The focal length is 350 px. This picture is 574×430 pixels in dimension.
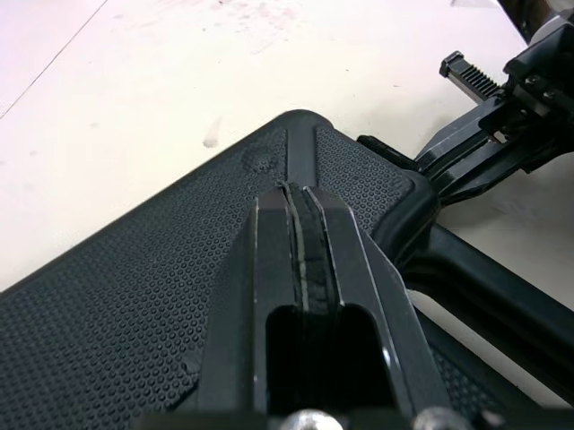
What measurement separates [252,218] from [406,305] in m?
0.035

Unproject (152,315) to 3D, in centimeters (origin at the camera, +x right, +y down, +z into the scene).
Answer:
(-3.6, 2.7, 9.3)

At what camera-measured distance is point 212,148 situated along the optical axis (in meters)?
0.199

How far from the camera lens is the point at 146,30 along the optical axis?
0.311 meters

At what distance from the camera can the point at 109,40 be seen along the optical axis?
0.991ft

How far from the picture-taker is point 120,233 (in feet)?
0.371

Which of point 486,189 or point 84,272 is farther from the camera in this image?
point 486,189

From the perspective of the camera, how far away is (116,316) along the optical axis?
9.5cm

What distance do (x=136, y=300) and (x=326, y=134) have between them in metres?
0.075

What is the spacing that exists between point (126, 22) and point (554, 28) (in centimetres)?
33.4

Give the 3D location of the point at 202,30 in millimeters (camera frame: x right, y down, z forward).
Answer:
(-75, -161, 307)

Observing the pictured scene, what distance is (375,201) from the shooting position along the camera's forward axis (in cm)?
10.7

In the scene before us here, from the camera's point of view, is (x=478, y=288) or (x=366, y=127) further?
(x=366, y=127)

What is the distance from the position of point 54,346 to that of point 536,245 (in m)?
0.178

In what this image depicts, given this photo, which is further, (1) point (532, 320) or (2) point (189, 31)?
(2) point (189, 31)

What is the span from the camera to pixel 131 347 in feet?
0.290

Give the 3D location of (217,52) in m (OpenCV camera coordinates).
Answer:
(-0.056, -0.128, 0.278)

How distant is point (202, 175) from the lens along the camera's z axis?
125mm

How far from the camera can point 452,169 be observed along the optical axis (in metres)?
0.150

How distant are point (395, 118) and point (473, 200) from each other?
73 mm

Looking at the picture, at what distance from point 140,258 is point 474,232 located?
0.133 metres

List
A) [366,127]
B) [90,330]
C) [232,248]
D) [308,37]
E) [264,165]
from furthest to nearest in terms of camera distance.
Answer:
[308,37] → [366,127] → [264,165] → [90,330] → [232,248]

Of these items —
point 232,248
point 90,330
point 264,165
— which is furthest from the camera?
point 264,165
